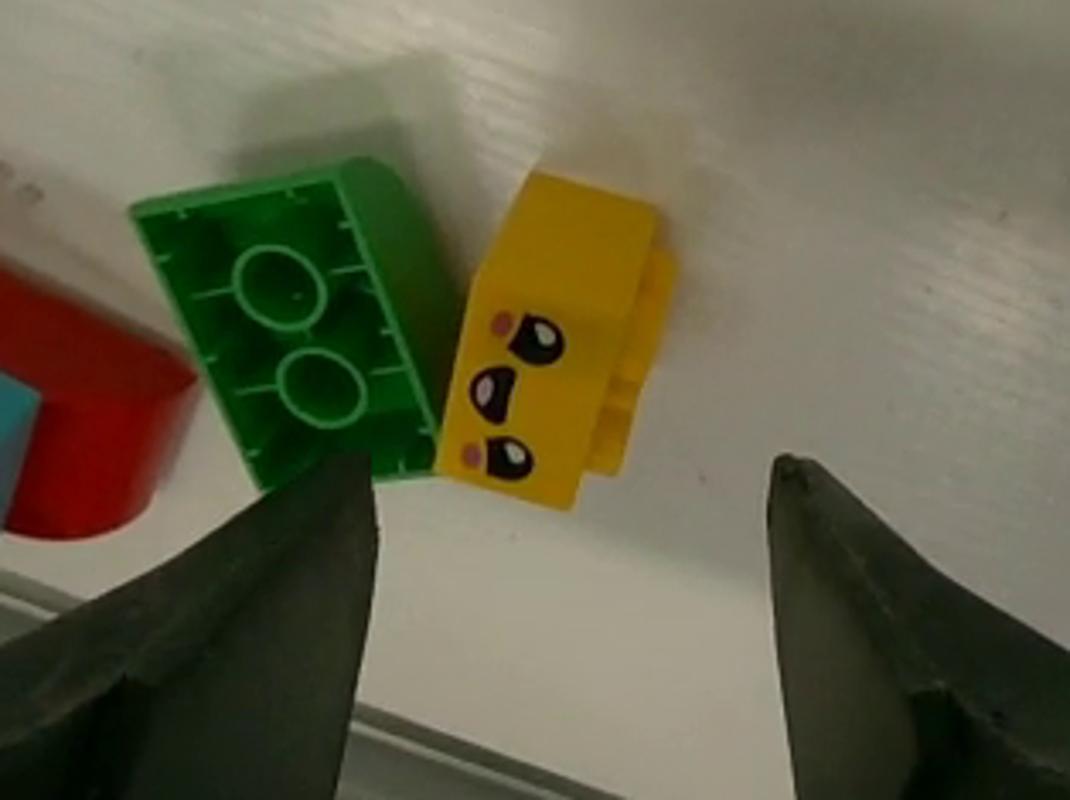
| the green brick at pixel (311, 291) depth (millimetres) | 182 |
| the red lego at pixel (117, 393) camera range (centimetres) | 19.9 |
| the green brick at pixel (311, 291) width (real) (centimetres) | 3.6 |
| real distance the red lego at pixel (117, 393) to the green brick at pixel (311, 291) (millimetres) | 40 |
